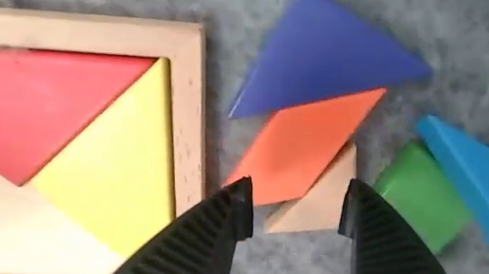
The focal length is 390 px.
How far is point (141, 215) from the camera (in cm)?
14.0
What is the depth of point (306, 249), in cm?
15.7
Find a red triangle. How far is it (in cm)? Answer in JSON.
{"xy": [52, 93], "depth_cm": 11.9}
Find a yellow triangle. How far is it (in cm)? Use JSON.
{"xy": [110, 179], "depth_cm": 13.4}
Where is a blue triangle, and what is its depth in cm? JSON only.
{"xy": [322, 52], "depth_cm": 11.4}
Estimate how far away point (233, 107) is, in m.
0.122
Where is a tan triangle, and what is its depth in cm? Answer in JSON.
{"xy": [41, 243], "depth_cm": 15.5}
